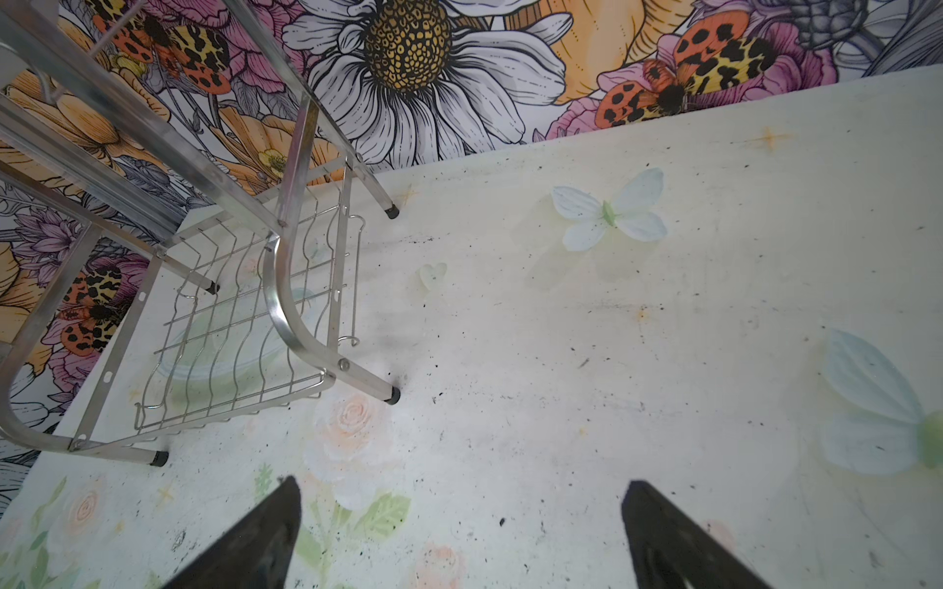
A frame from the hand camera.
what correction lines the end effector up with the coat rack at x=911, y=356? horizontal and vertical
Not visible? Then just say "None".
None
Point to a rack. Not visible? Then just say "None".
x=286, y=286
